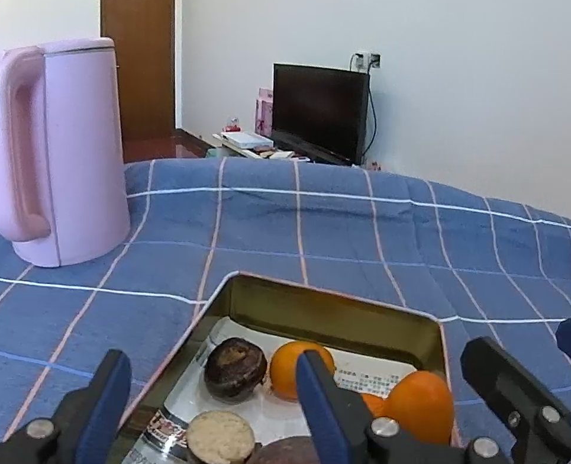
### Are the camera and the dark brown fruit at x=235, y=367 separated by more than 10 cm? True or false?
true

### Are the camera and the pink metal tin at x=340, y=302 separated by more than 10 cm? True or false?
true

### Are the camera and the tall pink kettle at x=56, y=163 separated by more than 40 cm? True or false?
false

